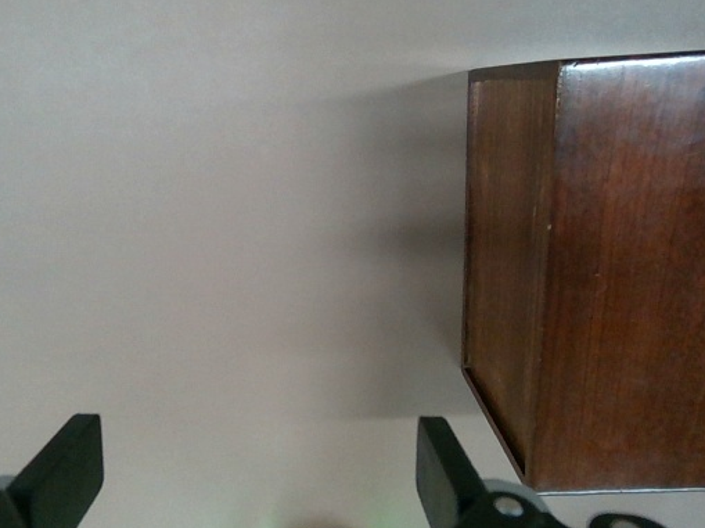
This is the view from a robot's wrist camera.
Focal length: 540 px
the wooden box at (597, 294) in-plane gripper correction = right by 23.4 centimeters and up by 0.3 centimeters
the wooden box distance along gripper axis = 22.9 centimeters
